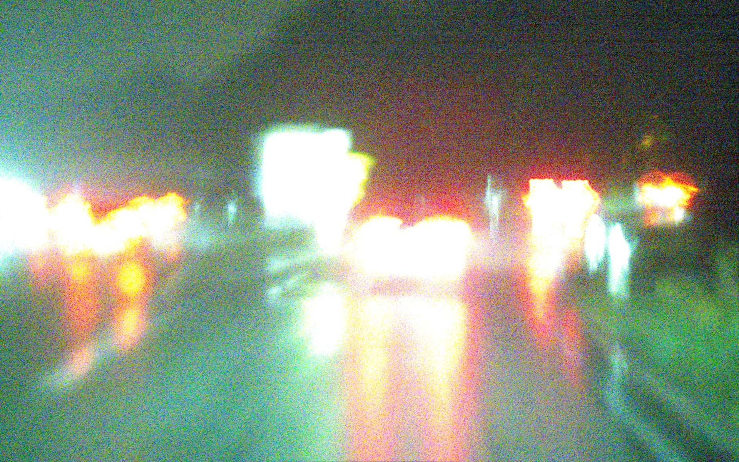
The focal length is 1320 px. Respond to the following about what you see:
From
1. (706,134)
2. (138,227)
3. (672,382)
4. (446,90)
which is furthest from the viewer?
(446,90)

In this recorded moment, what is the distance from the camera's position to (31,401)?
960cm

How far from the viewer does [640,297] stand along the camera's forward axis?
1861 cm

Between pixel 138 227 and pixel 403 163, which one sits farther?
pixel 403 163

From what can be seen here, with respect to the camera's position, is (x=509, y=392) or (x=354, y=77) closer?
(x=509, y=392)

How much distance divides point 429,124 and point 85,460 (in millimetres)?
34938

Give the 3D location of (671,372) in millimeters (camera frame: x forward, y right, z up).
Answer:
(11529, 2662, -1268)

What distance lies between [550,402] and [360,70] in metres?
32.5

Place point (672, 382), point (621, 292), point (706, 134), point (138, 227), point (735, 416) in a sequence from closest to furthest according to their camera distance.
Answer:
point (735, 416)
point (672, 382)
point (621, 292)
point (138, 227)
point (706, 134)

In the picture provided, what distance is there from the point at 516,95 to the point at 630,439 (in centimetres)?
6498

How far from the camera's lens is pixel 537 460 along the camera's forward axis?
7.57 m

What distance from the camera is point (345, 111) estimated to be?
41992 mm

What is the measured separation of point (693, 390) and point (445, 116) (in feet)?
105

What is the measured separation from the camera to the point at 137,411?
9200 mm

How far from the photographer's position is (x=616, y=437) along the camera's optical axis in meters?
8.58

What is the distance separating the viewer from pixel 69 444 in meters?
7.95

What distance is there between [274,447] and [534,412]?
2.17m

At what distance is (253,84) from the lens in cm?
4195

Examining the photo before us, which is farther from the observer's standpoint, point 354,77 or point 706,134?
point 354,77

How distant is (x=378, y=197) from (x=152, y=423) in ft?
110

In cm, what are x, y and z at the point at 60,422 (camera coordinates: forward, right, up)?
(872, -202, -129)

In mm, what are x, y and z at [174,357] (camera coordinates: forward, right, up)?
(12327, -1804, -1217)

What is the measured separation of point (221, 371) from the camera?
11.2m
